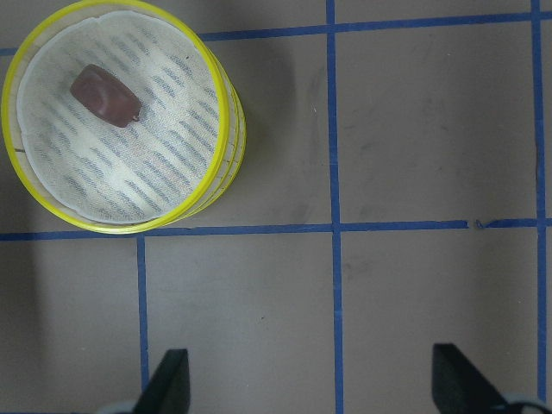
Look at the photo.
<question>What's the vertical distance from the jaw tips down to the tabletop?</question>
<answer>32.2 cm</answer>
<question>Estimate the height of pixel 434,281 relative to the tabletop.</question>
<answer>0.0 cm</answer>
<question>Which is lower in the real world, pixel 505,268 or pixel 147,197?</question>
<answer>pixel 505,268</answer>
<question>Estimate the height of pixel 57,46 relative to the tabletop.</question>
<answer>10.5 cm</answer>
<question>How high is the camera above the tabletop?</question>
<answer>48.0 cm</answer>
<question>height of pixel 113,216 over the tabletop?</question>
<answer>8.8 cm</answer>
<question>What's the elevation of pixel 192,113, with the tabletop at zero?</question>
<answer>8.6 cm</answer>
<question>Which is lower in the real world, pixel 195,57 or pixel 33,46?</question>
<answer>pixel 195,57</answer>
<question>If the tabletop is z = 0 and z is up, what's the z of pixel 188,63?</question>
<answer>9.0 cm</answer>
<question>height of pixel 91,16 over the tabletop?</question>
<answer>11.2 cm</answer>
